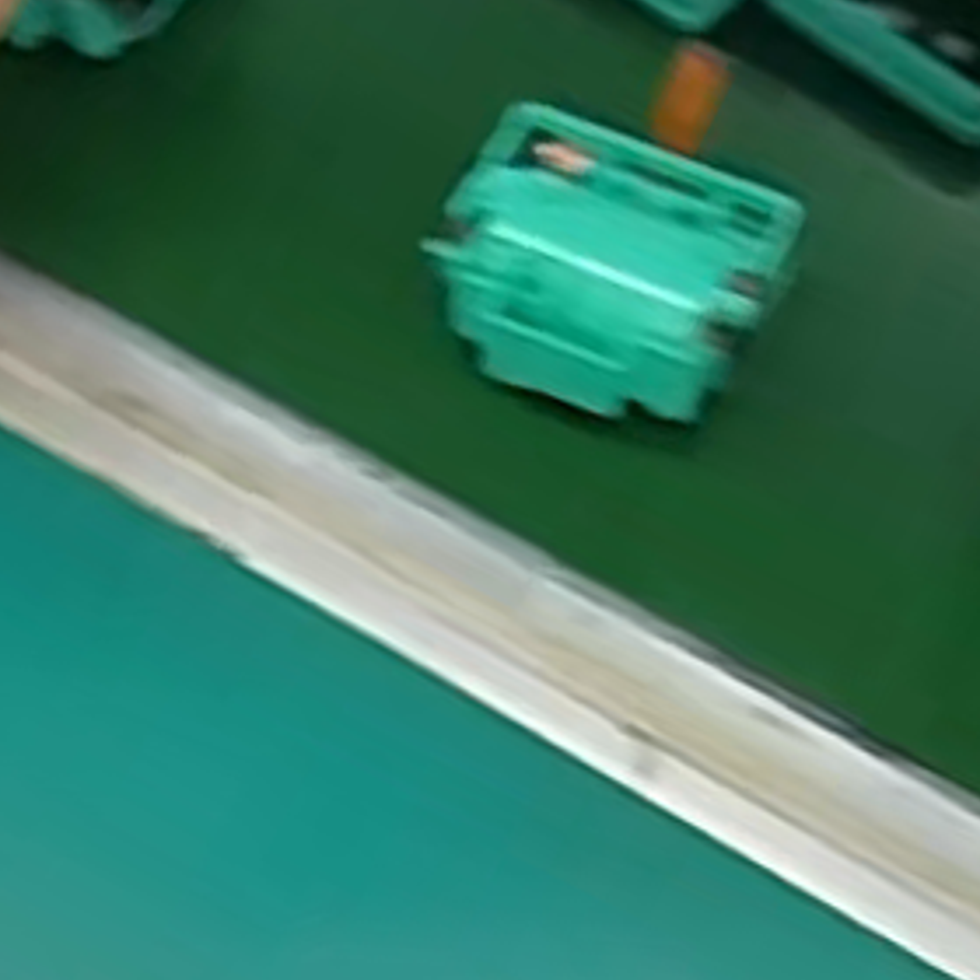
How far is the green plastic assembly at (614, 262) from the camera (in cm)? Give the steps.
Edges: (444, 201), (762, 320)
True span: about 8.4 cm
Span in the image = sqrt((762 - 444)^2 + (320 - 201)^2) = 340 px
Focal length: about 2030 px
Distance from the camera = focal length * true span / span in the image = 2030 * 8.4 / 340 = 50.2 cm
